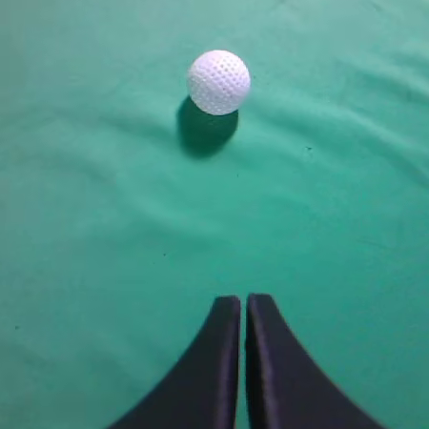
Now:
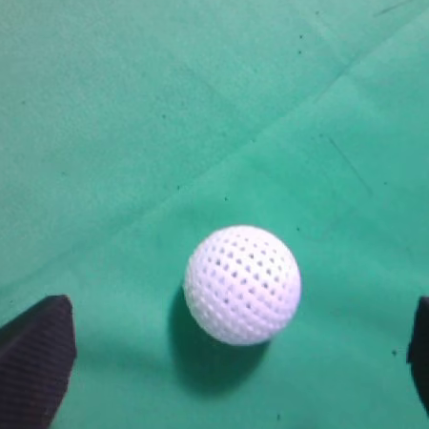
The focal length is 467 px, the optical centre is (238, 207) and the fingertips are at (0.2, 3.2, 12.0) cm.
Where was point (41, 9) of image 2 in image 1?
out of view
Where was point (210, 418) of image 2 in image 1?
[196, 170]
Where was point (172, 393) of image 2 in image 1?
[175, 153]
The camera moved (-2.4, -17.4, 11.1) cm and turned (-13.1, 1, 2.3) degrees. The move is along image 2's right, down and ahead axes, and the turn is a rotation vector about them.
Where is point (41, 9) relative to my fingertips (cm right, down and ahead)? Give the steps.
Match in image 1: out of view, so can't triangulate
Depth by eye ~ 18.2 cm
Right of the camera = (x - centre x) * depth / focal length = (41 - 238) * 18.2 / 467 = -7.7 cm
Down from the camera = (y - centre y) * depth / focal length = (9 - 207) * 18.2 / 467 = -7.7 cm
Offset = (right, down, depth) - fingertips = (-7.7, -7.7, 18.2) - (0.2, 3.2, 12.0) = (-7.9, -10.9, 6.2) cm
Between the fingers? no
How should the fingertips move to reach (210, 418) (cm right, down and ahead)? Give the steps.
Match in image 1: (196, 170)
Lens distortion: small
Without the rotation = (196, 170) rotated by (13.1, -1, -2.3) degrees = (182, 60)
Disparity in y = 60 - 418 = -358 px
Pixels from centre = 60 - 207 = -147 px
Depth = (focal length * move down - pixels from centre * move ahead) / disparity = (467 * (-17.4) - (-147) * 11.1) / (-358) = (-8125.8 - (-1631.7)) / (-358) = -6494.1 / (-358) = 18.1 cm
Right of the camera = (x - centre x) * depth / focal length = (210 - 238) * 18.1 / 467 = -1.1 cm
Down from the camera = (y - centre y) * depth / focal length = (418 - 207) * 18.1 / 467 = 8.2 cm
Offset = (right, down, depth) - fingertips = (-1.1, 8.2, 18.1) - (0.2, 3.2, 12.0) = (-1.3, 5.0, 6.1) cm
Between the fingers? no
